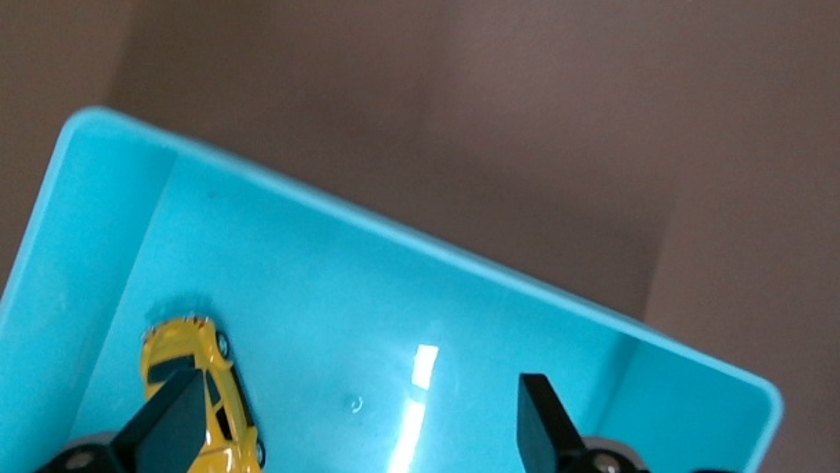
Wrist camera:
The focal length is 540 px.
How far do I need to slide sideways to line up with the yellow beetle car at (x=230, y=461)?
83 mm to the left.
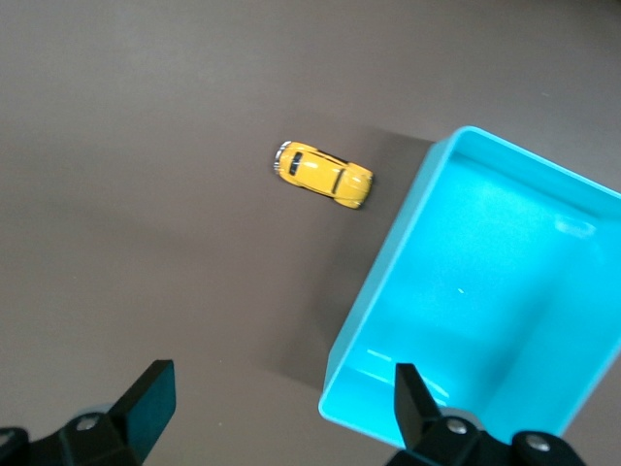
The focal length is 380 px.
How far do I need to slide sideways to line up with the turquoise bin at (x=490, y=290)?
233 mm to the right.
